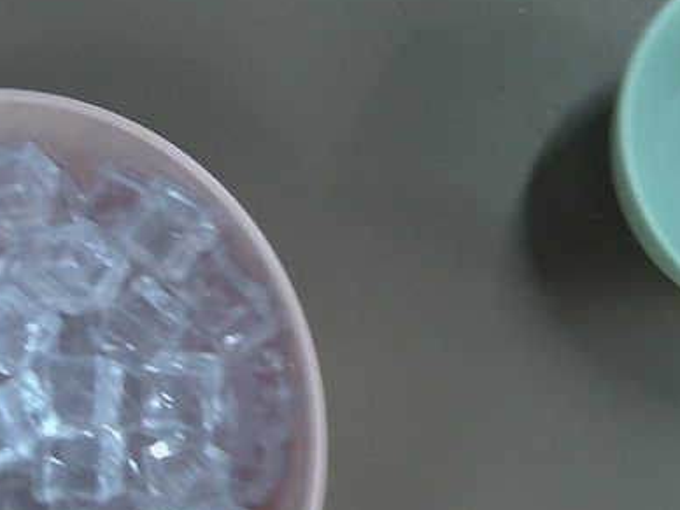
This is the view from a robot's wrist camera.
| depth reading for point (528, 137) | 33.3 cm |
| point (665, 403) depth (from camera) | 31.7 cm |
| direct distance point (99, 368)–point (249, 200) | 10.5 cm |
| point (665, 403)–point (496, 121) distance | 12.7 cm |
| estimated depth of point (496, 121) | 33.4 cm |
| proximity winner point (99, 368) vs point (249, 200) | point (99, 368) |
